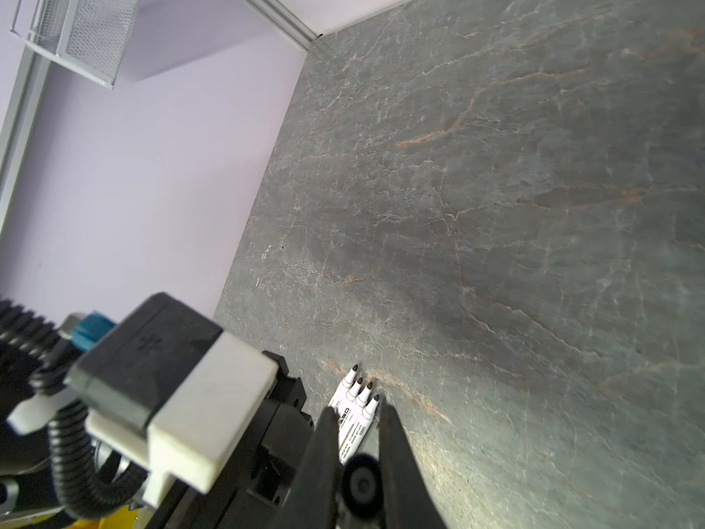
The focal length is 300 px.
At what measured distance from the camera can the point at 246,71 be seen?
2.049ft

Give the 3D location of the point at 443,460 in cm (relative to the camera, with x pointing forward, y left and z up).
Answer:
(24.4, -7.4, -14.8)

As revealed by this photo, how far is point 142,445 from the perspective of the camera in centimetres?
9.0

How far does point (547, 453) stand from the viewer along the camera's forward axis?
19.5cm

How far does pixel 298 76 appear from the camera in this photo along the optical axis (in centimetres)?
67.6

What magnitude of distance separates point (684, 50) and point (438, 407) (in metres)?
0.288

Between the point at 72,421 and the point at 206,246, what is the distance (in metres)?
0.641

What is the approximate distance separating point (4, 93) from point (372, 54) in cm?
57.4

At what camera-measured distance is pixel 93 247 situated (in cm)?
58.3

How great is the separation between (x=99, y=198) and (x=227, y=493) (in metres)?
0.645

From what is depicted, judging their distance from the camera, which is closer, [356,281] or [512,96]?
[512,96]

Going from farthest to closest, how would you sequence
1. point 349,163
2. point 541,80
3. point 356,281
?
point 349,163 > point 356,281 > point 541,80

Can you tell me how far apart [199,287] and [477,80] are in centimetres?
68.0

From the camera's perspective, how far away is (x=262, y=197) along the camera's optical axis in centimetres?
65.0

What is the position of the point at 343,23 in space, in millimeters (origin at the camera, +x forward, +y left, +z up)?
(549, 17, 429)

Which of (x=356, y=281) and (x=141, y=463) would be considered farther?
(x=356, y=281)

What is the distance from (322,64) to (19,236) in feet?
2.027

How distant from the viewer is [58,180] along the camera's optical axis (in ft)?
1.732

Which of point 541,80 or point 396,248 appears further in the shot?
point 396,248

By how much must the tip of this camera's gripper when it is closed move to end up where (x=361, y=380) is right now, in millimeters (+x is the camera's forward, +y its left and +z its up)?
(223, -10, -67)

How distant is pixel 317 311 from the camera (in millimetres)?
413

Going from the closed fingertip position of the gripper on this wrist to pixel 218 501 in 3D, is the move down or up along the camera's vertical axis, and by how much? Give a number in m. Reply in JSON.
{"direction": "down", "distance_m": 0.043}

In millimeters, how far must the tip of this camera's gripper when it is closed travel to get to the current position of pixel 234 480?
72

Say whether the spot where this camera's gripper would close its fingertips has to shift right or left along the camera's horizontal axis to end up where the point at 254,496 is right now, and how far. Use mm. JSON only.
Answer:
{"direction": "left", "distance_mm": 41}

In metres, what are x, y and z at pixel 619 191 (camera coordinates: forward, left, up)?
(0.192, -0.177, 0.046)

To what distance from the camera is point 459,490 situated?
0.755 ft

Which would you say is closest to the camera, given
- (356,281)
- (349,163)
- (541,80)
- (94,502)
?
(94,502)
